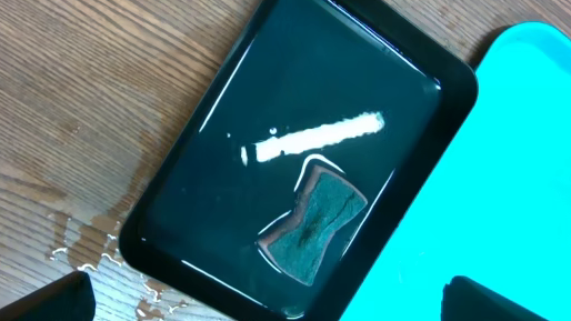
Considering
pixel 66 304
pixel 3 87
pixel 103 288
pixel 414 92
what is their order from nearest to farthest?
pixel 66 304
pixel 3 87
pixel 103 288
pixel 414 92

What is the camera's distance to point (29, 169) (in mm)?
275

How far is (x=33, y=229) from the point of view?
0.280 m

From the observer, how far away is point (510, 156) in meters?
0.354

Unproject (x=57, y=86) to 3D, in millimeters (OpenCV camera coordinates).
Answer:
(-179, -58, 274)

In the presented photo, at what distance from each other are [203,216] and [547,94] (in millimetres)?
343

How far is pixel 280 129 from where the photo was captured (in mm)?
308

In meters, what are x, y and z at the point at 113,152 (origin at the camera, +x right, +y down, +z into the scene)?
(-0.140, -0.006, 0.287)

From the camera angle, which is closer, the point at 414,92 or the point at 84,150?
the point at 84,150

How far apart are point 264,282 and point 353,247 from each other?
86 mm

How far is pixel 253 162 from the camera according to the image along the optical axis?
0.307 meters

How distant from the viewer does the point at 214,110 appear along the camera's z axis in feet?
0.972

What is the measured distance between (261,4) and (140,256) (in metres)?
0.220

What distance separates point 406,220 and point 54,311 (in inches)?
12.21

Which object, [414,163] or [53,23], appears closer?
[53,23]

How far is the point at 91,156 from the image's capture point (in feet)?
0.930

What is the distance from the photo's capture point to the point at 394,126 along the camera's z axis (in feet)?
1.072

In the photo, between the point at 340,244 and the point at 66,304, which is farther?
the point at 340,244

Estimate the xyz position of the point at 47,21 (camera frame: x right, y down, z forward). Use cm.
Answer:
(-18.3, -10.7, 26.8)

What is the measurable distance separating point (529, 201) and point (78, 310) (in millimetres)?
401

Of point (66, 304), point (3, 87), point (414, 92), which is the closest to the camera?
point (66, 304)

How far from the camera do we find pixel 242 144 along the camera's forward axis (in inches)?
11.94

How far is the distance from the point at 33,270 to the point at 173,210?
12.3cm
